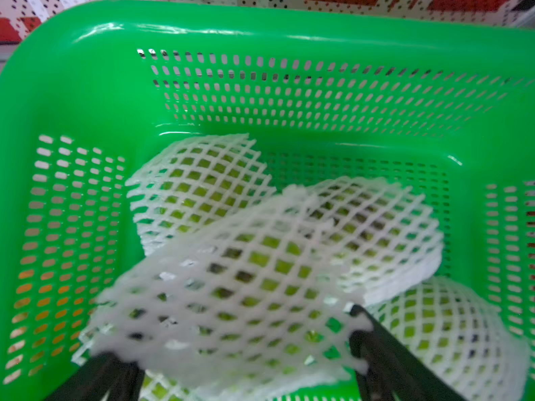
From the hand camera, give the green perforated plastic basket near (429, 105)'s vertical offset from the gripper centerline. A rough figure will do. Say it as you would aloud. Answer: Up by sixty-eight millimetres.
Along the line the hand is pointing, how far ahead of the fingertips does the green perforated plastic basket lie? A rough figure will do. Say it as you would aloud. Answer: One hundred sixteen millimetres.
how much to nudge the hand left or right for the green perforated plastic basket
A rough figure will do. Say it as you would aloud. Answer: Right by one hundred thirty-four millimetres.
